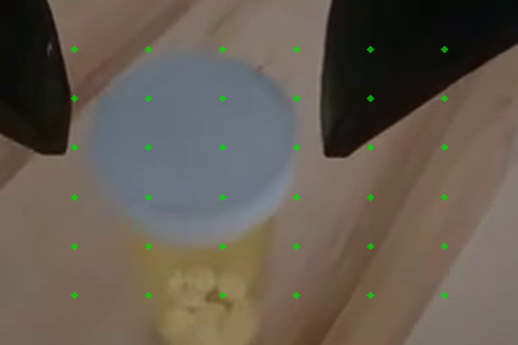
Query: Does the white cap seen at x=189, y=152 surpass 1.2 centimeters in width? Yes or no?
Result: Yes
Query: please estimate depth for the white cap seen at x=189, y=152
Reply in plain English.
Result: 8.0 centimeters, roughly.
